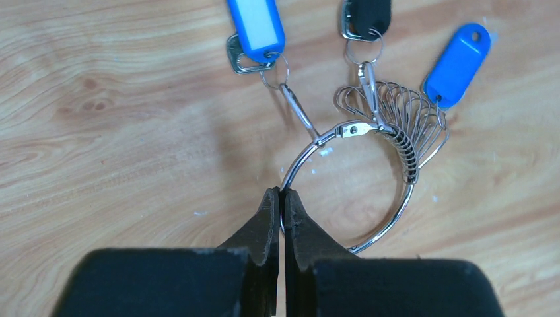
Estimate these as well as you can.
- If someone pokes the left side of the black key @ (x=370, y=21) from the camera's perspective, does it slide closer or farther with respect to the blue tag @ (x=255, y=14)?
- Farther.
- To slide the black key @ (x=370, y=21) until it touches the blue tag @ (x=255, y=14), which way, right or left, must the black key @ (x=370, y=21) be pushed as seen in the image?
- Left.
